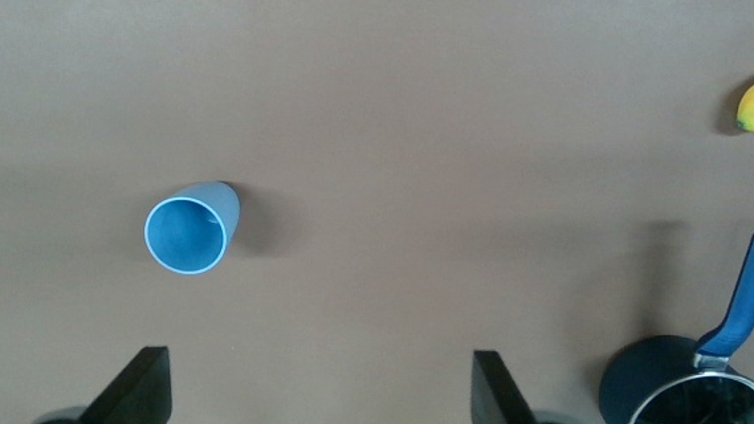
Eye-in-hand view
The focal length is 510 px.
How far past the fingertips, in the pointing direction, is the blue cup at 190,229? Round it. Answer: 15 inches
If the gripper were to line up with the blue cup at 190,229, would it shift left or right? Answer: left
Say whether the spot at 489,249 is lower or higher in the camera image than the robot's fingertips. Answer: higher
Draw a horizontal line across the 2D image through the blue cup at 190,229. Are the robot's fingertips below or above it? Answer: below
